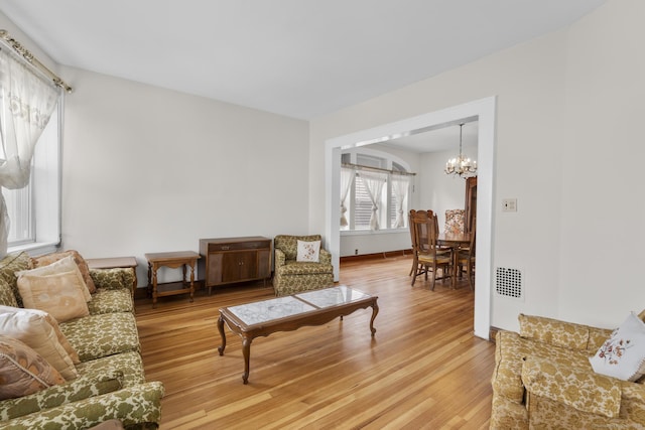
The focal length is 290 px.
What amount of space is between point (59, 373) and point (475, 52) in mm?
3839

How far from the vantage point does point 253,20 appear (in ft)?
8.04

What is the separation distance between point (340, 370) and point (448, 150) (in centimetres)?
688

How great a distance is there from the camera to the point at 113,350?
179 cm

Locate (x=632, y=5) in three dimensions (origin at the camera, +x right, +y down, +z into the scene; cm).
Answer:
(215, -146, 204)

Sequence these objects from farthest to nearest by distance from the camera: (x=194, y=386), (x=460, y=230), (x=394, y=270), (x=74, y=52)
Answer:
(x=460, y=230) > (x=394, y=270) > (x=74, y=52) > (x=194, y=386)

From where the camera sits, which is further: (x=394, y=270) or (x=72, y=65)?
(x=394, y=270)

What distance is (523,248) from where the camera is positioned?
8.84 feet

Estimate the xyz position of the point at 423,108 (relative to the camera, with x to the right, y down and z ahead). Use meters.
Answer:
(1.20, -1.27, 3.49)

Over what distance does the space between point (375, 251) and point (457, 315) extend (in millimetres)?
3873

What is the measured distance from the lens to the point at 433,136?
632cm

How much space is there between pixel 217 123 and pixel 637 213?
4632 mm

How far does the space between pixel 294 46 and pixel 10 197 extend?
126 inches

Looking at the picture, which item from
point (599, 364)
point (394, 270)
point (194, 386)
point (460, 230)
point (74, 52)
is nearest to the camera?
point (599, 364)

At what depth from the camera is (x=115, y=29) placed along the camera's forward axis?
2615 millimetres

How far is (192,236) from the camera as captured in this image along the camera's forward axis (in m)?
4.24

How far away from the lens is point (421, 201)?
8.34 meters

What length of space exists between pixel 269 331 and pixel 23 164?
2557 mm

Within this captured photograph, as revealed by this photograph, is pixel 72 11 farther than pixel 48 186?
No

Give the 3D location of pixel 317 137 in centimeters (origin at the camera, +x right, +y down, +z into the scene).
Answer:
(-8, -137, 519)

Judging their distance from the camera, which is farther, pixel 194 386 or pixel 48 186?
pixel 48 186

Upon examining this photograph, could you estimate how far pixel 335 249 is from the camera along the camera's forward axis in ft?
16.5

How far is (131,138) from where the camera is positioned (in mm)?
3760
